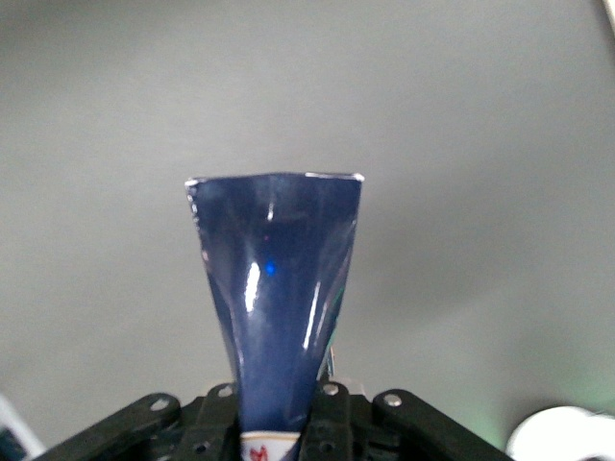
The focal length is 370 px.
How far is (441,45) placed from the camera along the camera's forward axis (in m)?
0.49

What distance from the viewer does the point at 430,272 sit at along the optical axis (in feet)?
1.84

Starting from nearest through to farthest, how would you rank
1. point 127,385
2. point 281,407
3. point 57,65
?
point 281,407
point 57,65
point 127,385

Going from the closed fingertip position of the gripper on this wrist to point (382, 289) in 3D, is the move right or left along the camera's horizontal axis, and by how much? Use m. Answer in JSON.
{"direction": "right", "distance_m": 0.122}

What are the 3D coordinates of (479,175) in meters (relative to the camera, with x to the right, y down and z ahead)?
(0.242, -0.087, 0.533)

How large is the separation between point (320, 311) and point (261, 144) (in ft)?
1.38

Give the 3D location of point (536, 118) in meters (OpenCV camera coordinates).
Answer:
(0.312, -0.161, 0.510)

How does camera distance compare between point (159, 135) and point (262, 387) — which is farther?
point (159, 135)

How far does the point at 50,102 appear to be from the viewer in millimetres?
472

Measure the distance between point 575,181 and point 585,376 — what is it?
32.5 centimetres

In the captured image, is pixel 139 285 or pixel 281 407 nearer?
pixel 281 407

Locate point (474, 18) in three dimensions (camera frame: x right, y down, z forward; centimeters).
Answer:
(21.3, -28.2, 48.1)

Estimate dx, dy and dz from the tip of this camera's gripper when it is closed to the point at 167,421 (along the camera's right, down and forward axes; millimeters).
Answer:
(-29, 1, -57)

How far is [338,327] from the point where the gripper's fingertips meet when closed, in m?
0.42

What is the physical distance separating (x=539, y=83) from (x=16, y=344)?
0.83m

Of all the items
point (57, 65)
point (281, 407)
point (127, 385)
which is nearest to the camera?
point (281, 407)

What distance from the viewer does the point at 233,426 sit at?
10.0cm

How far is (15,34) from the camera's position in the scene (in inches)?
17.87

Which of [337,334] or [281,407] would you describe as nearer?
[281,407]

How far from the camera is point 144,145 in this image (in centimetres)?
49.0

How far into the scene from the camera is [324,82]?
1.588 ft

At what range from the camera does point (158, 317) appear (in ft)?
1.81

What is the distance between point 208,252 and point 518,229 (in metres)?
0.56

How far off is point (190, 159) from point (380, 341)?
387 millimetres

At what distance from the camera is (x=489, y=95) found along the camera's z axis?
508 millimetres

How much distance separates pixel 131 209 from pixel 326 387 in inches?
18.70

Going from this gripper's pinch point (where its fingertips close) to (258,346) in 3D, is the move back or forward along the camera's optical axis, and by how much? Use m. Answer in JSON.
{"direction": "back", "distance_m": 0.062}
